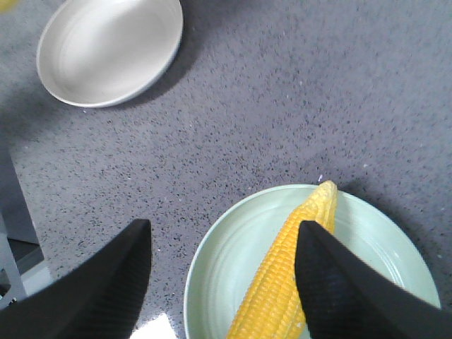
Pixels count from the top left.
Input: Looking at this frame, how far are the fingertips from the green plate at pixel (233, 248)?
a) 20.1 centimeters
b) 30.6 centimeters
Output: a
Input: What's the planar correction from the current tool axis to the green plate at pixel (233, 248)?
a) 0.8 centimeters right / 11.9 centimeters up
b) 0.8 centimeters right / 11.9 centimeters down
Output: b
